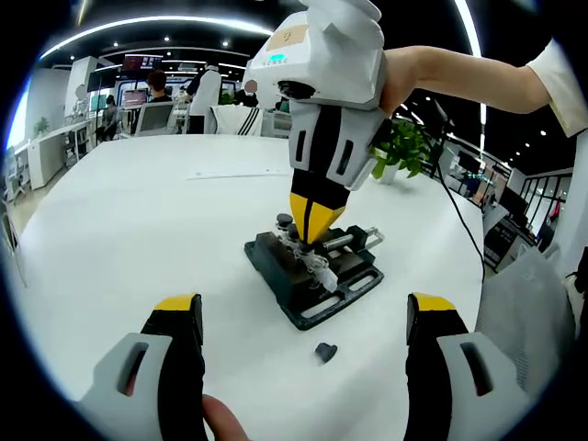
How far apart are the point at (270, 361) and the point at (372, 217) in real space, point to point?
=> approx. 384mm
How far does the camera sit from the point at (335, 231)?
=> approx. 300mm
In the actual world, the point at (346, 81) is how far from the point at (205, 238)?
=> approx. 254mm
